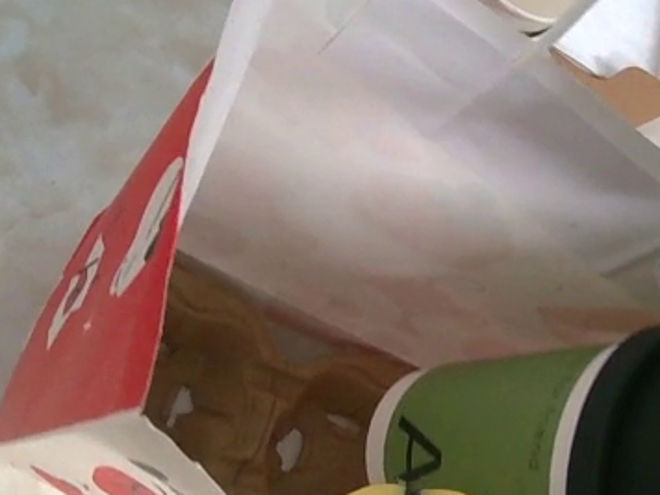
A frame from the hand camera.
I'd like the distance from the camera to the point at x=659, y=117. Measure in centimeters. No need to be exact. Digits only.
56
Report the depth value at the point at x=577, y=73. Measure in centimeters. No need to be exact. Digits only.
54
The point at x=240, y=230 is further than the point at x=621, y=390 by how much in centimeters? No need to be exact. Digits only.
13
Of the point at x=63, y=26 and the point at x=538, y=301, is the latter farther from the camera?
Nope
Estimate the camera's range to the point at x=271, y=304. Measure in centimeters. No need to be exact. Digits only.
35
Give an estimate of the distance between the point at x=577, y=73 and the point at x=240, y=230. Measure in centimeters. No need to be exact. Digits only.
35
